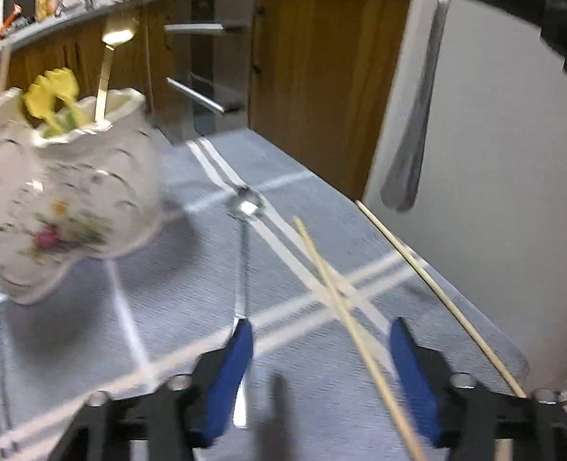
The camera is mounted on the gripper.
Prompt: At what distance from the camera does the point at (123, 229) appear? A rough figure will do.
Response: 17 cm

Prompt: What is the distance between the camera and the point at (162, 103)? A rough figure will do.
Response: 126 cm

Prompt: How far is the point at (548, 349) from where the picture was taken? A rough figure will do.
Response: 17 cm

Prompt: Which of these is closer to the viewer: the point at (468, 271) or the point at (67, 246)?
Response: The point at (67, 246)

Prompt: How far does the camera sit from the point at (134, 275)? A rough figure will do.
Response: 18 cm

